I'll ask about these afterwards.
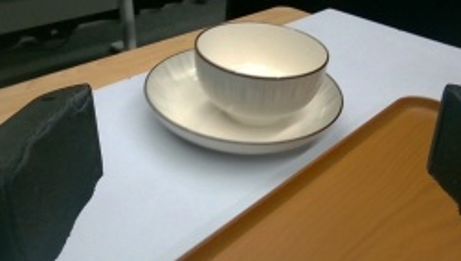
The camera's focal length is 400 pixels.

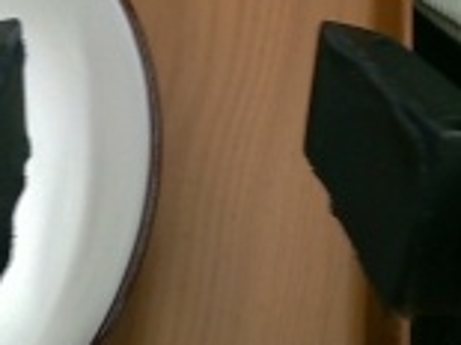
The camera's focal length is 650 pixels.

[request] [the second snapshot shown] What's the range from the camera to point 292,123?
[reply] About 7.1 inches.
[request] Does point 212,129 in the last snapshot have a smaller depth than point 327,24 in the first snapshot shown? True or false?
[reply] True.
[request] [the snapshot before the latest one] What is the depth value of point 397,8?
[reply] About 39.1 inches.
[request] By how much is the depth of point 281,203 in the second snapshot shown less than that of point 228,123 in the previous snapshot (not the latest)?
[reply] 7.6 inches.
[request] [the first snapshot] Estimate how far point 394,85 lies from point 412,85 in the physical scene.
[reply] About 0.9 inches.
